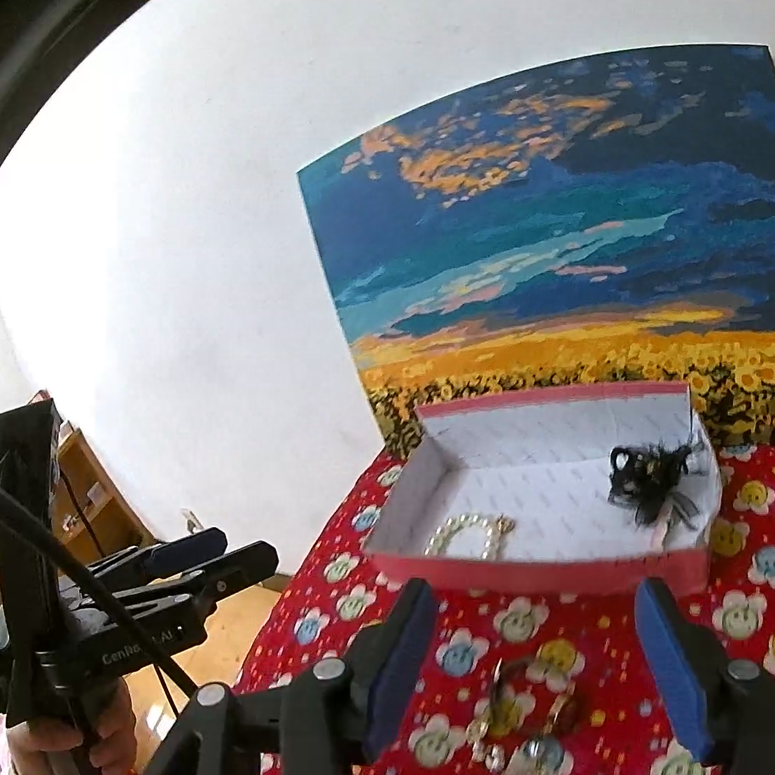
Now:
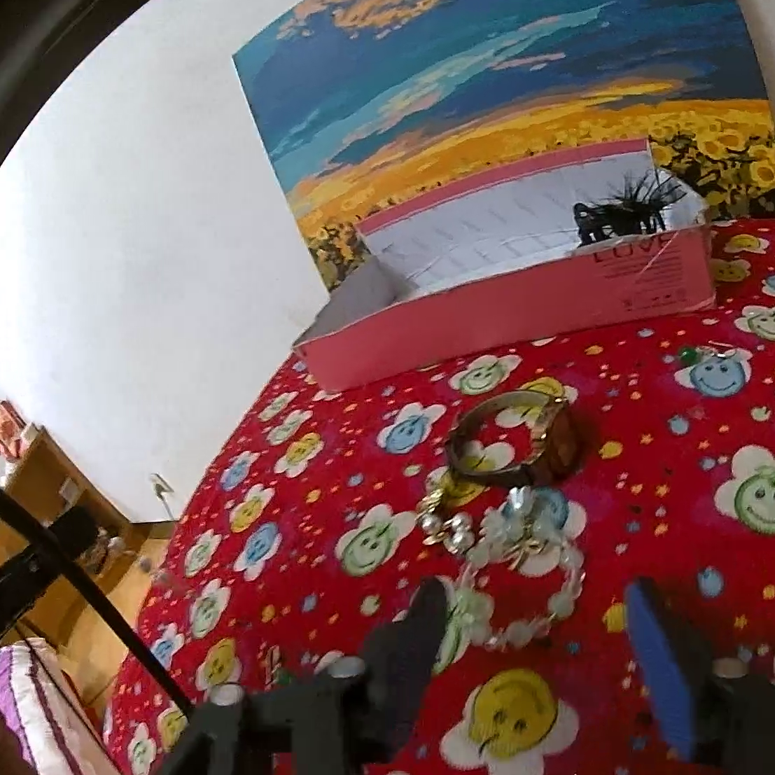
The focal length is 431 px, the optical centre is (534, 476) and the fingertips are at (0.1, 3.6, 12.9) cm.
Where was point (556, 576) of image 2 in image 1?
out of view
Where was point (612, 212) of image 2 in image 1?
[642, 472]
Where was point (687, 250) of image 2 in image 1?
[689, 562]
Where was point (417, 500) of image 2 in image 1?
[467, 722]
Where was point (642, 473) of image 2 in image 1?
[612, 741]
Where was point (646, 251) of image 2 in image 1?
[656, 561]
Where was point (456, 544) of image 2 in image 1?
[494, 766]
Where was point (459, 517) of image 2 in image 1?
[496, 747]
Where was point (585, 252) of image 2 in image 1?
[609, 558]
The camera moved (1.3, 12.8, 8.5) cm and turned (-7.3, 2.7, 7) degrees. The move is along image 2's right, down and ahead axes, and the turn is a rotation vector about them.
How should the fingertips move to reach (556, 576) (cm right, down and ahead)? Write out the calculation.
Match in image 1: out of view, so can't triangulate
Depth ≈ 14.1 cm
Right of the camera ≈ 0.8 cm
Down from the camera ≈ 3.4 cm
From the fingertips = (right, down, depth) - fingertips = (0.8, 3.4, 14.1) - (0.1, 3.6, 12.9) = (0.7, -0.2, 1.2) cm
Would closing now pinch that exact spot? maybe
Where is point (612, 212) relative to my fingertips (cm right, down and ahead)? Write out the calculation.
Match in image 1: (642, 472)
Lens distortion: too large to triangulate
Depth ≈ 25.5 cm
Right of the camera ≈ 5.4 cm
Down from the camera ≈ -18.3 cm
From the fingertips = (right, down, depth) - fingertips = (5.4, -18.3, 25.5) - (0.1, 3.6, 12.9) = (5.3, -21.9, 12.6) cm
Would closing now pinch that exact spot? no
